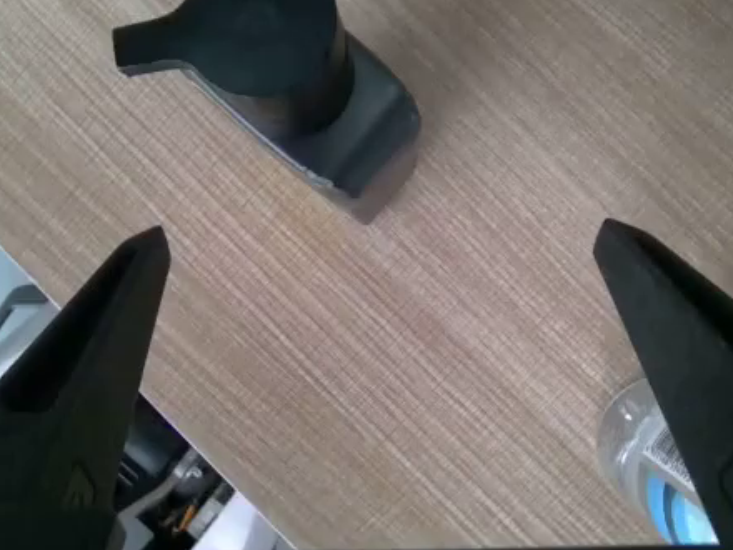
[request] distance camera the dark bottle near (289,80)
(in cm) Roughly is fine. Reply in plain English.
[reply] Seen from the camera, the dark bottle near (289,80) lies at a depth of 11 cm.
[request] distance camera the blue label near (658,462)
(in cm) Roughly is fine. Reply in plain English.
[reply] Seen from the camera, the blue label near (658,462) lies at a depth of 18 cm.
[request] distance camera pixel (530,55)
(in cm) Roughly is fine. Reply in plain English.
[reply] Seen from the camera, pixel (530,55) lies at a depth of 24 cm.
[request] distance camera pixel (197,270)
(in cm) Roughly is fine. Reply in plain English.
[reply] Seen from the camera, pixel (197,270) lies at a depth of 25 cm.
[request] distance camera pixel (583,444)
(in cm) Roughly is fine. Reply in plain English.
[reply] Seen from the camera, pixel (583,444) lies at a depth of 24 cm.
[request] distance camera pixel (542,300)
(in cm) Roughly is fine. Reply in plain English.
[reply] Seen from the camera, pixel (542,300) lies at a depth of 24 cm.
